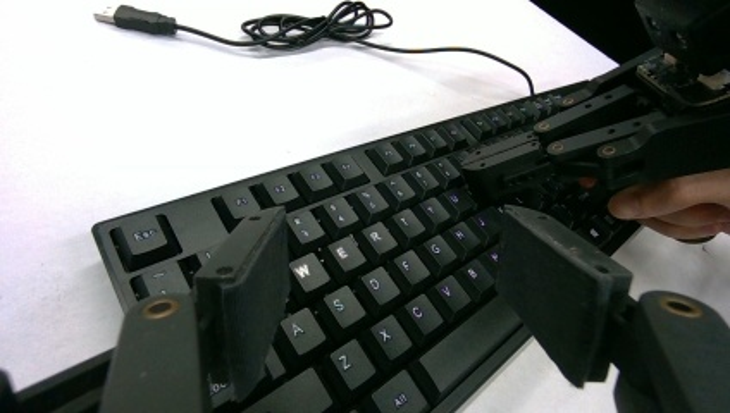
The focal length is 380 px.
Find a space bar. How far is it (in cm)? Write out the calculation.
Position in the image: (445, 365)
Edge pixels: (451, 333), (478, 364)
Apparent size = √((478 − 451)² + (364 − 333)²) = 41 px
Real size ≈ 1.6 cm
Distance = focal length × real size / apparent size = 380 × 1.6 / 41 = 14.8 cm
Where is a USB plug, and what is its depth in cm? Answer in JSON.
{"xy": [133, 19], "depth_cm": 23.4}
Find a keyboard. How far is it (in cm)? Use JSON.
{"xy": [402, 331], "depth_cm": 14.7}
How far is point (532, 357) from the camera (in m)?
0.181
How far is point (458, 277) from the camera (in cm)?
17.5
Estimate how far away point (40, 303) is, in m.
0.133
